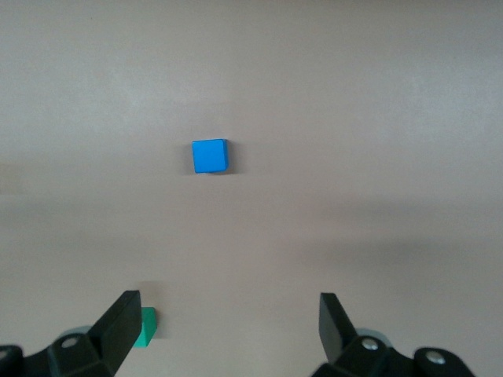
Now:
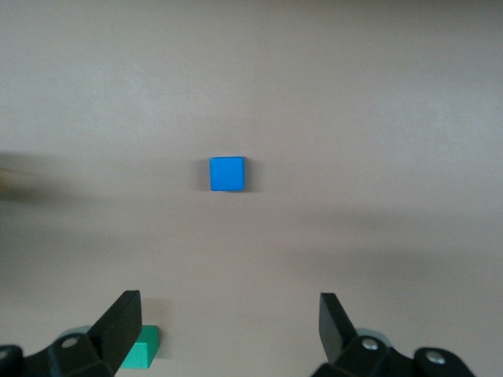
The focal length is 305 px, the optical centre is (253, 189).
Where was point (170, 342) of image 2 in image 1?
[166, 323]
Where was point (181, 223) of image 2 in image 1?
[170, 207]
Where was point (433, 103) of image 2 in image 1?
[407, 77]
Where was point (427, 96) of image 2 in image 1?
[402, 71]
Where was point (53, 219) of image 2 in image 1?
[47, 210]
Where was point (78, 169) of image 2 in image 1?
[68, 160]
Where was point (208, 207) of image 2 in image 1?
[195, 190]
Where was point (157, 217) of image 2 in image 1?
[147, 202]
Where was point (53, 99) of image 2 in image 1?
[39, 93]
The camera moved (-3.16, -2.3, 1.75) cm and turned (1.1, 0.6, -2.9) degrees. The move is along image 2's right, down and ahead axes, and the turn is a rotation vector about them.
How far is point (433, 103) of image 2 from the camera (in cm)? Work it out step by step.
Match in image 1: (407, 77)
Lens distortion: small
Without the rotation = (407, 77) rotated by (-1.1, -0.6, 2.9) degrees = (407, 92)
Shift in x = 407 − 433 = -26 px
Pixels from centre = 407 − 253 = 154 px
Depth = (focal length × move right − pixels from centre × move ahead) / shift = (305 × (-3.16) − 154 × 1.75) / (-26) = (-963.8 − 269.5) / (-26) = -1233.3 / (-26) = 47.4 cm
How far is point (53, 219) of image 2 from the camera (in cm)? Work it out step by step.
Match in image 1: (47, 210)
Lens distortion: small
Without the rotation = (47, 210) rotated by (-1.1, -0.6, 2.9) degrees = (41, 205)
Shift in y = 205 − 219 = -14 px
Pixels from centre = 205 − 189 = 16 px
Depth = (focal length × move down − pixels from centre × move ahead) / shift = (305 × (-2.3) − 16 × 1.75) / (-14) = (-701.5 − 28) / (-14) = -729.5 / (-14) = 52.1 cm
